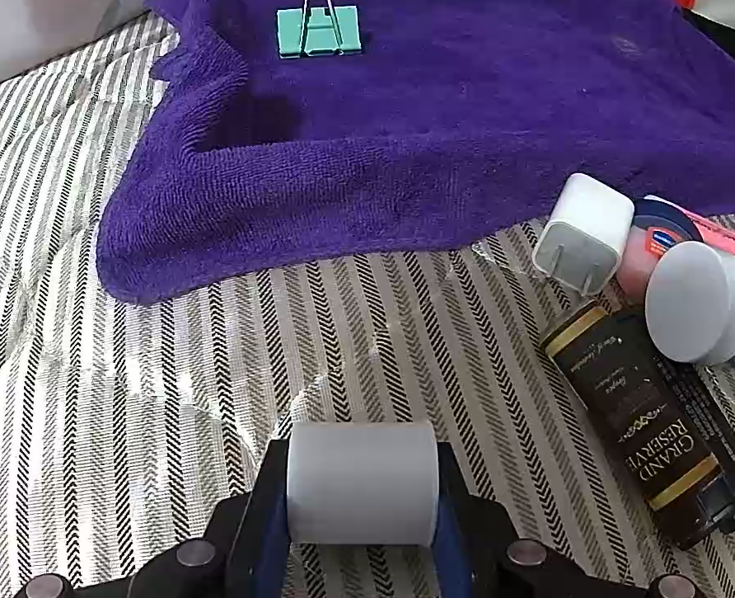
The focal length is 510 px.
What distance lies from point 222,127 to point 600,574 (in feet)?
0.551

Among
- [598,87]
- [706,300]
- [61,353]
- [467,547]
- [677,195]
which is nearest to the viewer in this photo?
[467,547]

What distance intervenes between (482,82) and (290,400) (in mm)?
184

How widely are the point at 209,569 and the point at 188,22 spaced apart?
0.734 ft

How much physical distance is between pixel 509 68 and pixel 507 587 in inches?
9.86

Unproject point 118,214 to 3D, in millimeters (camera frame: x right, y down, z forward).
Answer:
(-78, -27, 143)

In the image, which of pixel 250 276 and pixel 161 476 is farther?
pixel 250 276

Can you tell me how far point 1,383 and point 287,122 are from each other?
5.77 inches

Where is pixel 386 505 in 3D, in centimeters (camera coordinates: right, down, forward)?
(0.4, 4.1, 9.6)

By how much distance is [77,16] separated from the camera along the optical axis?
9.32 inches

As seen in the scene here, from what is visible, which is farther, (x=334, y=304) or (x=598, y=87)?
(x=598, y=87)

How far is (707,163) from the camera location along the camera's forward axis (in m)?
0.167

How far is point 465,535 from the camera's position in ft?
0.267

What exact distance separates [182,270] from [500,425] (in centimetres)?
10.5

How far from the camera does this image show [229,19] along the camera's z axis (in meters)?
0.226

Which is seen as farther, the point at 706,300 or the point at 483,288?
the point at 483,288

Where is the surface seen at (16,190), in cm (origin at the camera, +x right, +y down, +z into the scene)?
(-15.5, -5.0, 18.1)

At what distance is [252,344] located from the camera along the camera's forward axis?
0.470 feet

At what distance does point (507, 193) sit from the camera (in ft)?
0.517

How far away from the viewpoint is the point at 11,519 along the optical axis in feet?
0.342

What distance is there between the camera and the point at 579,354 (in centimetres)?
13.8

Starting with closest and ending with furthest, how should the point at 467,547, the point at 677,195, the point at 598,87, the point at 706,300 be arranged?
1. the point at 467,547
2. the point at 706,300
3. the point at 677,195
4. the point at 598,87

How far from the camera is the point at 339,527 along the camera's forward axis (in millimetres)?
96
